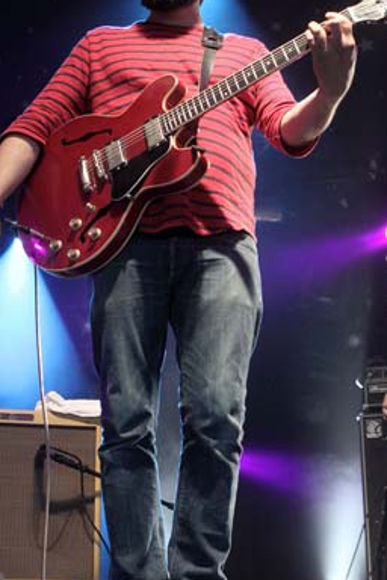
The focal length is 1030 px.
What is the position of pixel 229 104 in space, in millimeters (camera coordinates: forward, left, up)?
(2974, -103, 541)

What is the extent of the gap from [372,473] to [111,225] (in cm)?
448

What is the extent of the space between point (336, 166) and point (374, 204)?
0.55m

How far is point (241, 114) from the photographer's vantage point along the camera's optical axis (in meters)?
3.00

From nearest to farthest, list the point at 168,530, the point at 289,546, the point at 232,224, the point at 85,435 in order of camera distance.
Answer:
the point at 232,224
the point at 85,435
the point at 168,530
the point at 289,546

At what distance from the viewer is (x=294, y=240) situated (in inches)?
392

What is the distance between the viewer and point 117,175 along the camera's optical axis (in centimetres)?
281

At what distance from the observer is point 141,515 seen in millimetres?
2602

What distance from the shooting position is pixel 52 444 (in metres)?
4.85

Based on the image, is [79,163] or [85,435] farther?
[85,435]

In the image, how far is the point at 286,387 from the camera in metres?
9.42

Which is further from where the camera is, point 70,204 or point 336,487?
point 336,487

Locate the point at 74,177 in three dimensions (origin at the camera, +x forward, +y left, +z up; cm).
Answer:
(291, 34, 32)

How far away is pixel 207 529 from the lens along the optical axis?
8.47 feet

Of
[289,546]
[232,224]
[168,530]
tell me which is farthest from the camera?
[289,546]

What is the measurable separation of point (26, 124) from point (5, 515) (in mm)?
2228

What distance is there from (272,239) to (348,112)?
1430 mm

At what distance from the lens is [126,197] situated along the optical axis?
276cm

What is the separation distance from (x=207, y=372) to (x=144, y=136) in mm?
672

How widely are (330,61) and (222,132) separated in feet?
1.37

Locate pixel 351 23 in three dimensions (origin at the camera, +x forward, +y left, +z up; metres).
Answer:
(2.79, -0.44, 0.74)

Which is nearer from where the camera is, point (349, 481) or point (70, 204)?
point (70, 204)

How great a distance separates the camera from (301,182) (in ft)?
32.9
